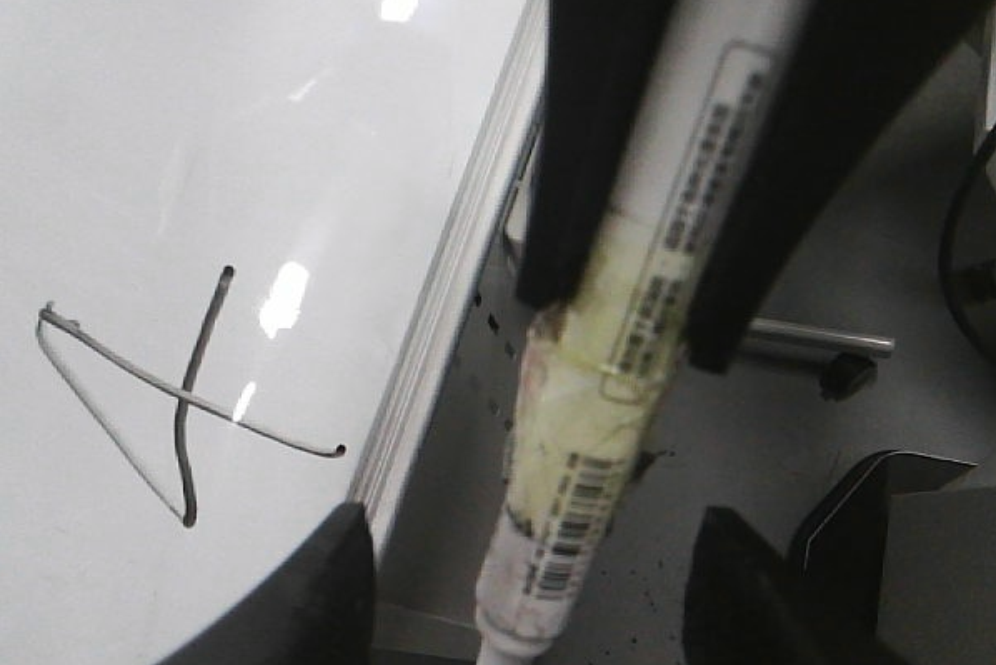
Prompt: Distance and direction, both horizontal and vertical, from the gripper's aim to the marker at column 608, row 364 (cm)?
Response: Move 0.9cm to the right and 3.7cm up to align with the marker at column 608, row 364.

